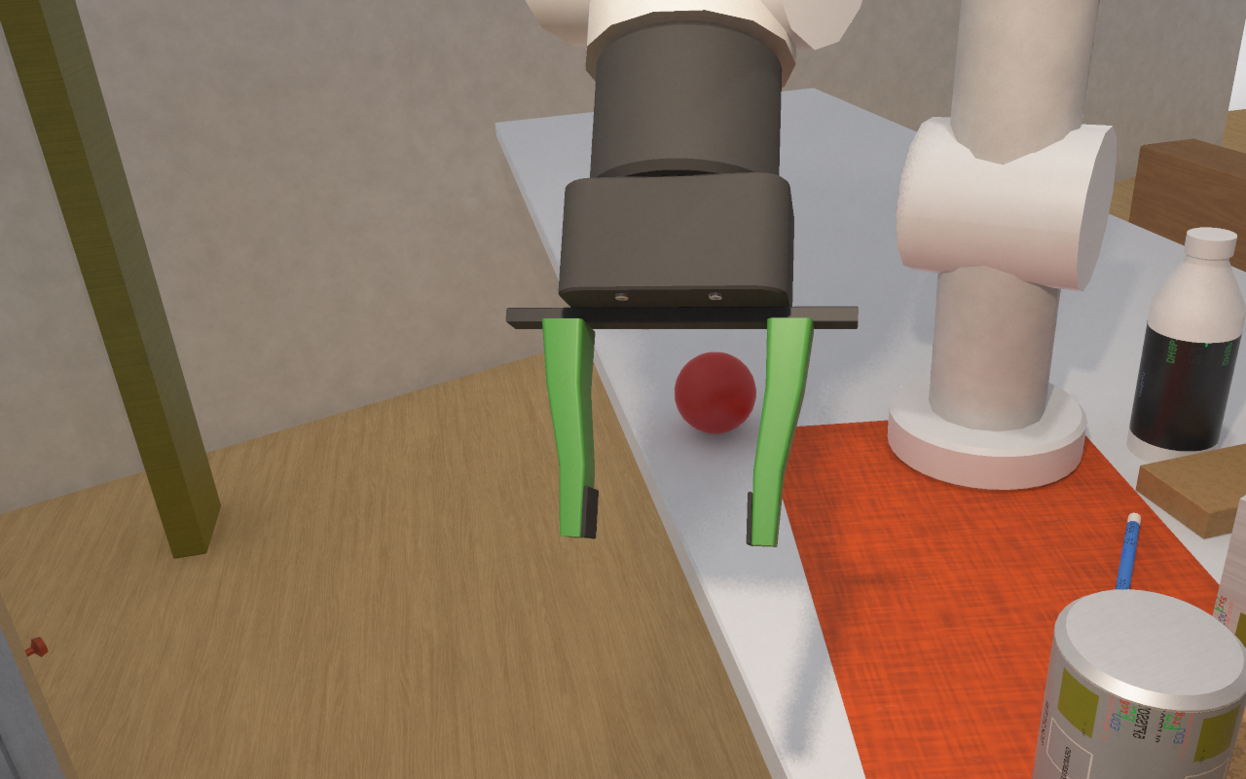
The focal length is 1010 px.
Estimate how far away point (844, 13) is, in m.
0.412
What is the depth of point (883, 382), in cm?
89.3
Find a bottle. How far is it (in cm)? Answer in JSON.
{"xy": [1189, 352], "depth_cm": 69.6}
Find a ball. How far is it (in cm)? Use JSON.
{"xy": [714, 392], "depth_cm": 78.9}
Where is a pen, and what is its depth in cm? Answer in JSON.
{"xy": [1128, 552], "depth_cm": 63.7}
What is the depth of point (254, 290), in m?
2.742
